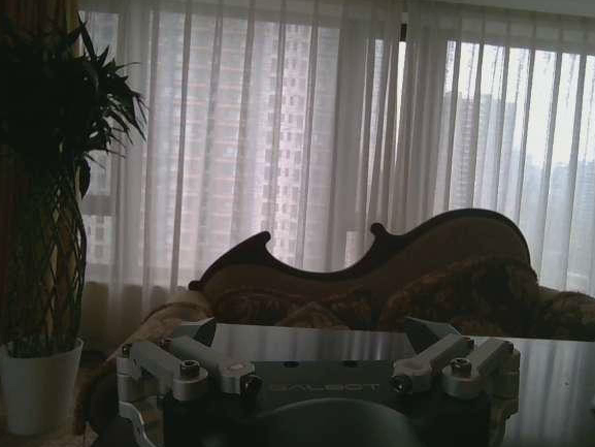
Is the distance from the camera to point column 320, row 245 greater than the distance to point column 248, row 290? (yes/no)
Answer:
yes
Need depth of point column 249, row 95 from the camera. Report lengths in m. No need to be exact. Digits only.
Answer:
2.5
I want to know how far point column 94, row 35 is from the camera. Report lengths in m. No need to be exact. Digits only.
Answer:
2.4
